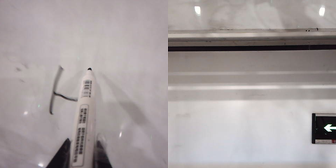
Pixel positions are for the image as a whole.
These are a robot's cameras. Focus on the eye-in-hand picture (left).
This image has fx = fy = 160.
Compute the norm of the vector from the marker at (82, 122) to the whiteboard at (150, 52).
11.6 centimetres

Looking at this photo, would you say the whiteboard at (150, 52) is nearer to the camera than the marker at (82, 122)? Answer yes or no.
no

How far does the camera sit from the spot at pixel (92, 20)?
18.0 centimetres

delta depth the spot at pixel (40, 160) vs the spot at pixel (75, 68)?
7.1 centimetres

